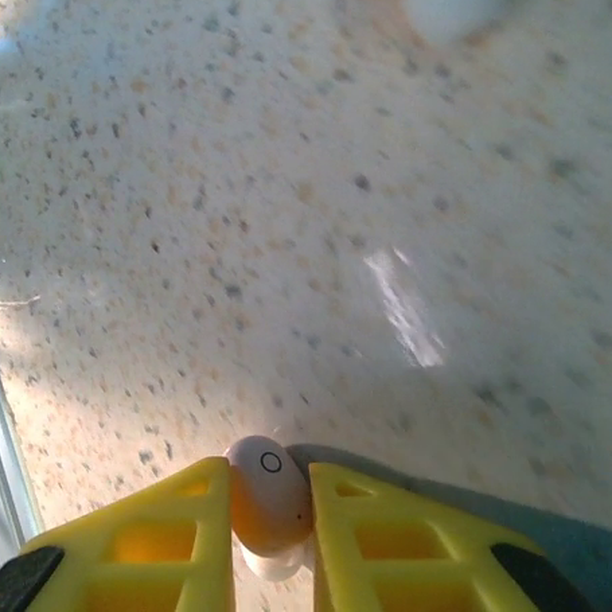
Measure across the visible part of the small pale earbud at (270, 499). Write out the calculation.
Actual size ≈ 2.6 cm
Endpoints: (264, 436), (278, 580)
Size in pixels = √((278 - 264)² + (580 - 436)²) = 145 px
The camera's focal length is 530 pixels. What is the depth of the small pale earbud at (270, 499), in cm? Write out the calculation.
Depth = focal length × actual size / size in pixels = 530 × 2.6 / 145 = 9.5 cm
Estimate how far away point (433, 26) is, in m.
0.075
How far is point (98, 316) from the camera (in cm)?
13.8
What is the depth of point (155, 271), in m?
0.121
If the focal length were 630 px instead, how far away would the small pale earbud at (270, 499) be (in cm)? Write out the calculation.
Depth = focal length × actual size / size in pixels = 630 × 2.6 / 145 = 11.3 cm
